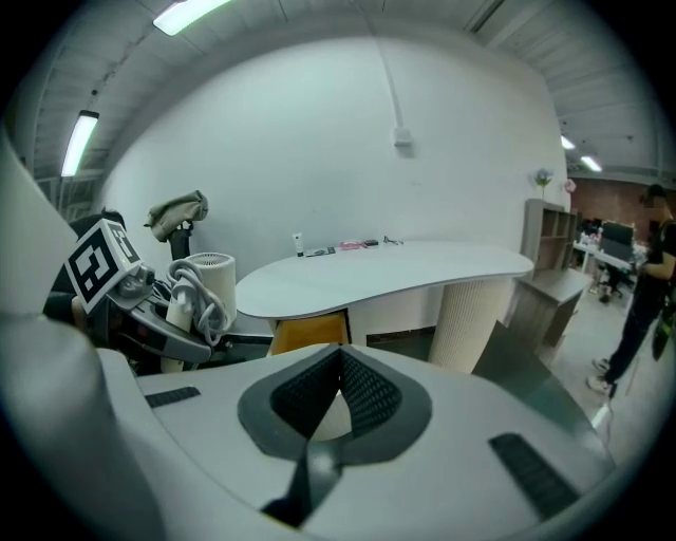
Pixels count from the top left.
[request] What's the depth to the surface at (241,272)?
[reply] approximately 958 millimeters
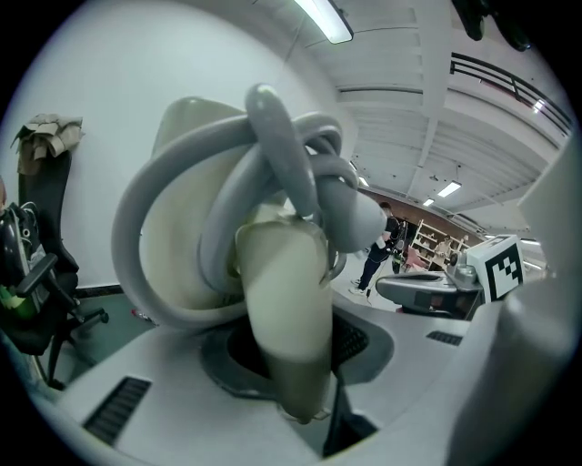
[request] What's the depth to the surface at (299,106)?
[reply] approximately 1073 millimeters
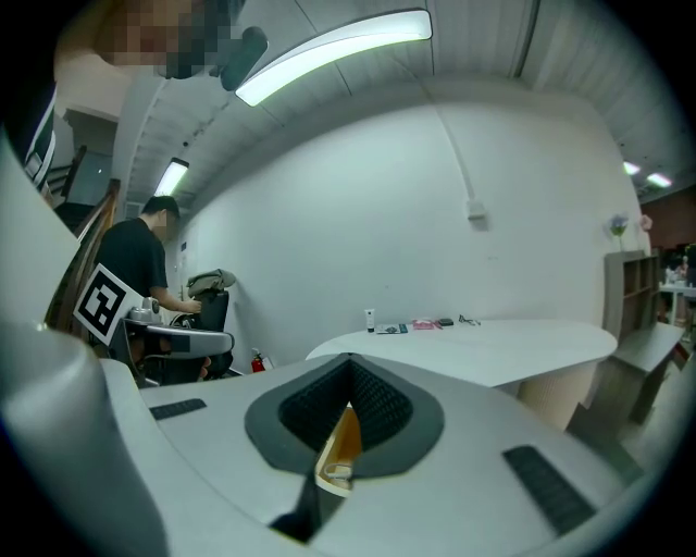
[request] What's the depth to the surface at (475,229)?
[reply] approximately 693 millimeters
